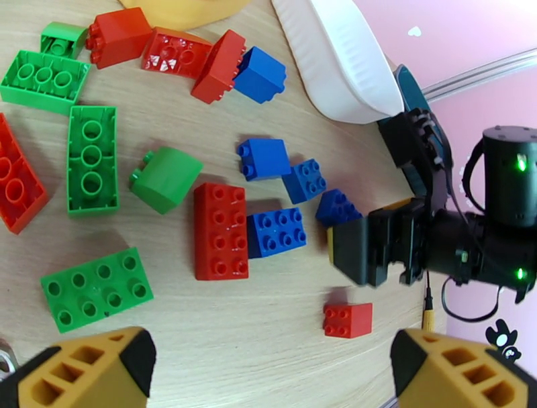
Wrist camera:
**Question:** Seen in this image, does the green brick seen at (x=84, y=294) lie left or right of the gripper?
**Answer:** left

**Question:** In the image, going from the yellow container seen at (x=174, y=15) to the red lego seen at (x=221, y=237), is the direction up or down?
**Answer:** down

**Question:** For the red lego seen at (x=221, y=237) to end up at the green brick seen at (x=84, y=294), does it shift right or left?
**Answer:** left

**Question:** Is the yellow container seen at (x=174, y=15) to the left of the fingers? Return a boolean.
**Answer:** true

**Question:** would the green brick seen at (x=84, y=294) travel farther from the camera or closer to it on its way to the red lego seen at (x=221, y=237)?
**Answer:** farther

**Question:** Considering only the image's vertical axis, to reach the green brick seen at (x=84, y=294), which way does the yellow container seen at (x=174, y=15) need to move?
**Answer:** down

